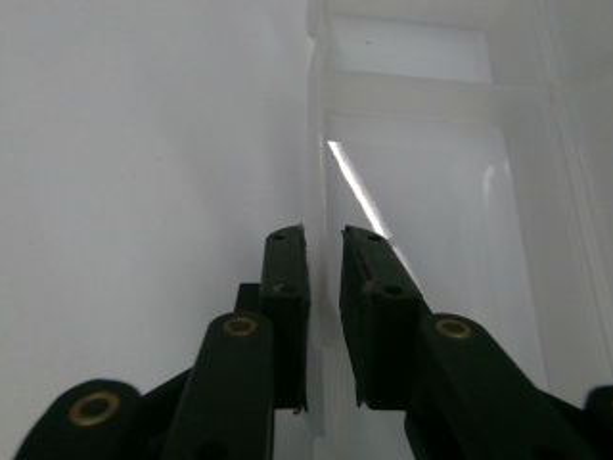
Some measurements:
dist the spot at pixel (209,311) to the spot at pixel (366,441)?
(a) 2.8 cm
(b) 1.6 cm
(c) 8.9 cm
(d) 5.0 cm
d
How far away from the viewer does the spot at pixel (366,441) sit?
(a) 2.1 cm
(b) 19.3 cm
(c) 4.5 cm
(d) 9.3 cm
d
Can you tell if the spot at pixel (550,127) is more than 8 cm away from the camera?
(a) Yes
(b) No
a
When you look at this picture and think about how far things are from the camera, which would you say is nearer, the spot at pixel (437,46) or the spot at pixel (217,206)?
(a) the spot at pixel (217,206)
(b) the spot at pixel (437,46)
a
Checking: how far is the spot at pixel (179,230) from my camera right now?
(a) 11.5 cm
(b) 6.6 cm
a
Could you tell me how far apart the spot at pixel (550,127) and the spot at pixel (437,46) really are?
(a) 0.5 cm
(b) 5.0 cm
(c) 2.3 cm
(d) 1.1 cm
b
Camera distance of the spot at pixel (539,322)?
(a) 6.9 cm
(b) 11.2 cm
(c) 4.2 cm
(d) 18.2 cm
b
If you measured straight from the spot at pixel (217,206) to the spot at pixel (179,230) with a ruler, what would you get? In cm, please.
1.3 cm.
